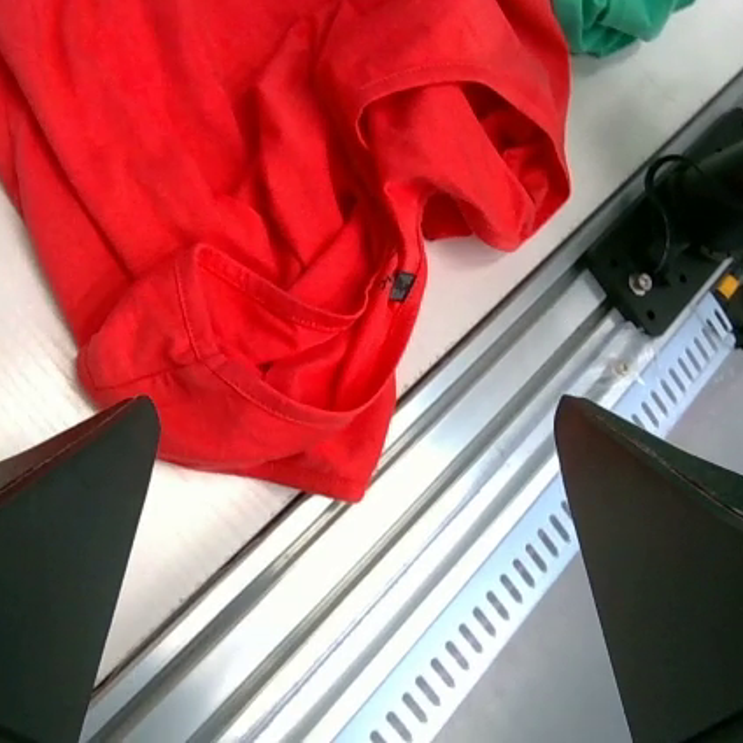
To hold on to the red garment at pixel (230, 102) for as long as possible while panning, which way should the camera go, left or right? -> left
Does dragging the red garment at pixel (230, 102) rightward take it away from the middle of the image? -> no
